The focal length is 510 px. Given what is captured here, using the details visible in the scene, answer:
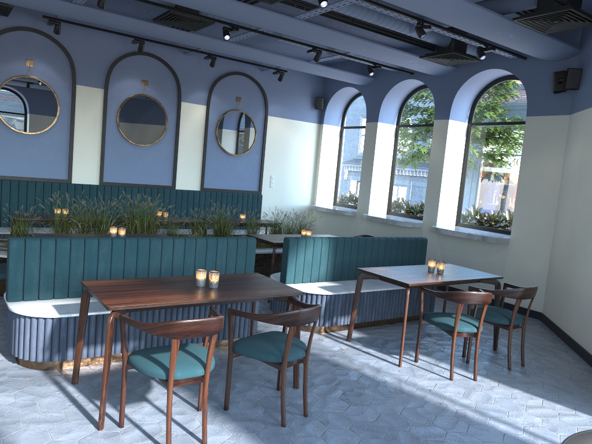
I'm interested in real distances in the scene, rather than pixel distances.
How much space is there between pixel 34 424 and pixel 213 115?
22.9ft

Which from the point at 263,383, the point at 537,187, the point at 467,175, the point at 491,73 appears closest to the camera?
the point at 263,383

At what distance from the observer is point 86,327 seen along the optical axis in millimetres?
3921

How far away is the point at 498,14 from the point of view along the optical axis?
211 inches

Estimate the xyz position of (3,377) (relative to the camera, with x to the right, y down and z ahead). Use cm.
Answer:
(-210, 111, 368)

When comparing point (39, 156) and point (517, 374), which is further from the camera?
point (39, 156)

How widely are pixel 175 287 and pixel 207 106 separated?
20.2 ft

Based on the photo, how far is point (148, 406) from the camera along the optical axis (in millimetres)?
3441

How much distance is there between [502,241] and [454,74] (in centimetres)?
274

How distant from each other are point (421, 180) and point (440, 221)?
114 cm

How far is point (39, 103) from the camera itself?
25.2ft

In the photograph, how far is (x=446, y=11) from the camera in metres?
5.16

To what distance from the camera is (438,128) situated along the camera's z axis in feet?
26.9

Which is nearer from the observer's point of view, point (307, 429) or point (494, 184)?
point (307, 429)

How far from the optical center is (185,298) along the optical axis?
341 centimetres

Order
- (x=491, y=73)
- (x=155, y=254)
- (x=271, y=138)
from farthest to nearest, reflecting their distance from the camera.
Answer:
(x=271, y=138) > (x=491, y=73) > (x=155, y=254)

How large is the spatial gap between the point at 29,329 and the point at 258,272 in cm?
385

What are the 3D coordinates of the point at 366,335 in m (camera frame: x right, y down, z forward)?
(0.75, 1.20, 5.44)

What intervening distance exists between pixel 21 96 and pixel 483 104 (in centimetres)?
702

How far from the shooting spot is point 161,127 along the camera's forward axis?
8784 millimetres

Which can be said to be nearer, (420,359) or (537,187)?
(420,359)

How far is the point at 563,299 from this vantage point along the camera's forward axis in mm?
6062

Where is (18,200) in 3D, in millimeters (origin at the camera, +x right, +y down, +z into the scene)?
(-4129, -323, 7637)
